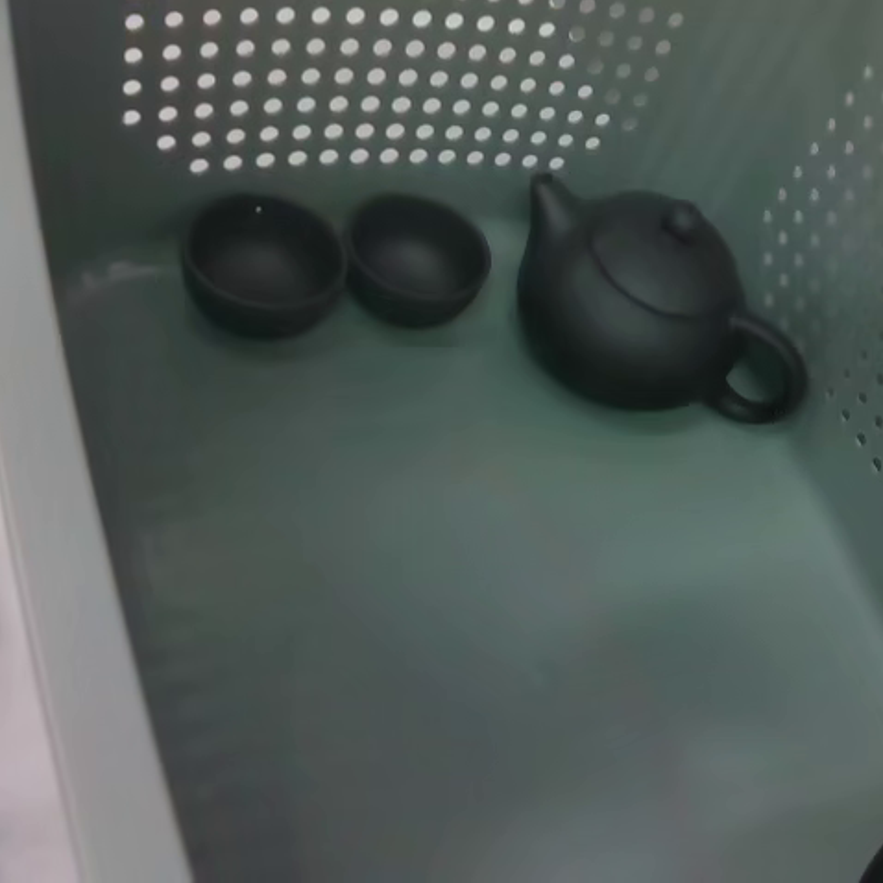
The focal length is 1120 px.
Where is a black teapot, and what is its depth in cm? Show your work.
Location: (636, 318)
Opposite edges: (652, 409), (680, 203)
Apparent size = sqrt((680 - 652)^2 + (409 - 203)^2) = 208 px
Actual size ≈ 6.9 cm
Depth = focal length * actual size / apparent size = 1120 * 6.9 / 208 = 37.2 cm
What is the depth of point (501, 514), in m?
0.36
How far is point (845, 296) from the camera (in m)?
0.37
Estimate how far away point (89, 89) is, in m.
0.29
